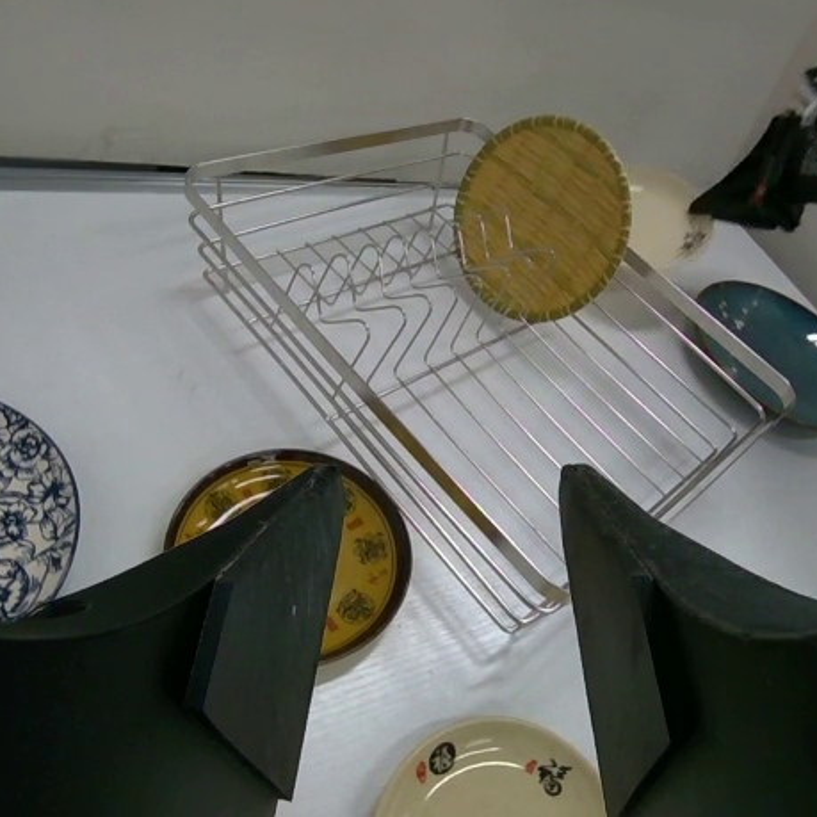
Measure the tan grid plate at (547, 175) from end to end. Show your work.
True size ~ 17.4 cm
Edge pixels: (528, 119), (561, 316)
Size in pixels = sqrt((561 - 528)**2 + (316 - 119)**2) = 200 px
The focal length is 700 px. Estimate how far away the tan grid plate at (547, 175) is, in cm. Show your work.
Depth = focal length * true size / size in pixels = 700 * 17.4 / 200 = 60.9 cm
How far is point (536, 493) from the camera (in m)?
0.544
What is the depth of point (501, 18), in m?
0.680
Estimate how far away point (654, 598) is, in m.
0.077
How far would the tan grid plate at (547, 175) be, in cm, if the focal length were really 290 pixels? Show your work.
Depth = focal length * true size / size in pixels = 290 * 17.4 / 200 = 25.2 cm
